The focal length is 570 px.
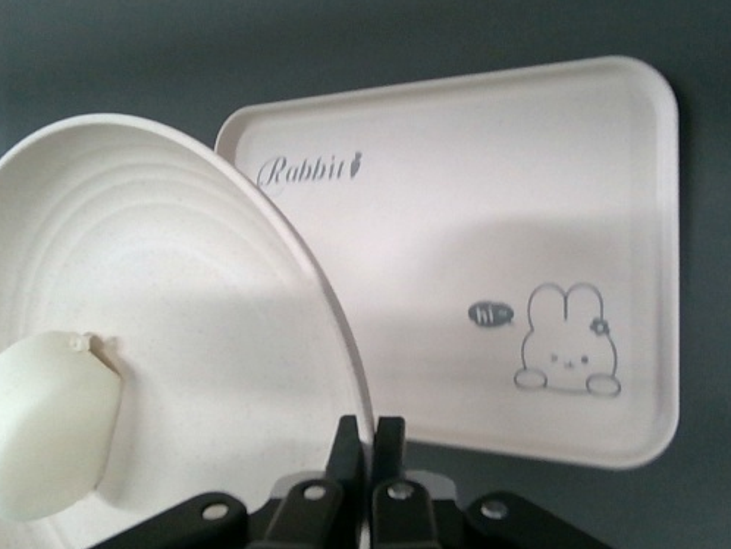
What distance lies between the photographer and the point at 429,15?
34.2cm

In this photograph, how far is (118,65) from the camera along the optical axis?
46.9 centimetres

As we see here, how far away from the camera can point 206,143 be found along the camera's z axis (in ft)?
1.411

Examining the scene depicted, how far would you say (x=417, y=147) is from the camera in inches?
13.85

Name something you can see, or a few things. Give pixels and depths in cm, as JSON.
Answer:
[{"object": "bun", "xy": [34, 432], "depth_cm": 18.7}, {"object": "plate", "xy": [175, 300], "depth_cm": 19.3}, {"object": "tray", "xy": [511, 226], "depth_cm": 32.7}]

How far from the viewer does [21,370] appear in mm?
193

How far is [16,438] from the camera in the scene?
183 mm

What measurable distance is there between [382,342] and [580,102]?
0.618 ft

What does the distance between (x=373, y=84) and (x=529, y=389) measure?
0.698ft

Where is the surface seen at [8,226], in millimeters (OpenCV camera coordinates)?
(-125, -17, 205)

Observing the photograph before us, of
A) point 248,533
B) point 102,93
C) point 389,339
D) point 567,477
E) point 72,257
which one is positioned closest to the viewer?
point 248,533

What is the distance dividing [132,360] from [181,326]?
2.8cm

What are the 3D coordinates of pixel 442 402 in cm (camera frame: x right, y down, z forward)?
(4.8, 8.0, 35.4)

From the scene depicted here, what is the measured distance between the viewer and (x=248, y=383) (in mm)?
187

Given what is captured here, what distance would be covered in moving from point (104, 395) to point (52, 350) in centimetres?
2.4

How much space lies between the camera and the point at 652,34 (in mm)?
286

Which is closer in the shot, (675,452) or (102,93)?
(675,452)

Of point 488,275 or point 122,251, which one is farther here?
point 488,275
